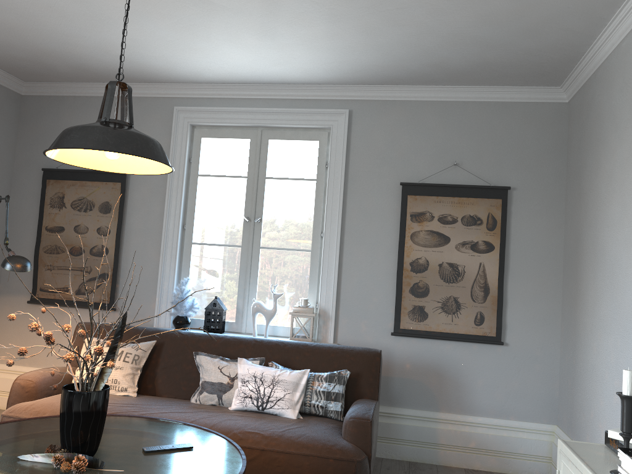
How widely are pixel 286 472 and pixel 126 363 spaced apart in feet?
4.45

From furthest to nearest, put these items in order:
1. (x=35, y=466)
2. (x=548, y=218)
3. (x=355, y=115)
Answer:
(x=355, y=115), (x=548, y=218), (x=35, y=466)

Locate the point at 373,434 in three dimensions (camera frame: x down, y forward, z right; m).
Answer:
(1.07, 2.92, 0.30)

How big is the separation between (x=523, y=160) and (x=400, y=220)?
0.98m

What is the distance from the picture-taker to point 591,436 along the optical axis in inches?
122

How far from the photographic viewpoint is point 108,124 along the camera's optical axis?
6.98 ft

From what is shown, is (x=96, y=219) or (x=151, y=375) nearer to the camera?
(x=151, y=375)

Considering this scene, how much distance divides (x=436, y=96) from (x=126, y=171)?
8.27 feet

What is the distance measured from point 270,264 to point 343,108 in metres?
1.34

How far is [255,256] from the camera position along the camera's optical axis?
14.2 feet

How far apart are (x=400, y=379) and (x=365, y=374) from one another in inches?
26.4

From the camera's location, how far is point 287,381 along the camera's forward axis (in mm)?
3227

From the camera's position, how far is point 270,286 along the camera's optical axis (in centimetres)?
402

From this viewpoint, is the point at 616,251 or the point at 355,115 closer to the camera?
the point at 616,251

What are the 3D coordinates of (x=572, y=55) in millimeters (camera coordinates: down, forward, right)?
(-1104, 3391, 1589)

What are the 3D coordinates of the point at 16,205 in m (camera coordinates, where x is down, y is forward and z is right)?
(-0.24, 4.67, -2.55)

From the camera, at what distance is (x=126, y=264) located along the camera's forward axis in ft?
14.6

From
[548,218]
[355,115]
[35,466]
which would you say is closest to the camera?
[35,466]

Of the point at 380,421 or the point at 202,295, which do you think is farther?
the point at 202,295

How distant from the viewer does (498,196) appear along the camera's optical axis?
3960mm

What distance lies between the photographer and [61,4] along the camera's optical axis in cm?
319

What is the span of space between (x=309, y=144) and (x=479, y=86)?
134 cm

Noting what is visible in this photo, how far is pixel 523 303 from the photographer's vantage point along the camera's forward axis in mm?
3906
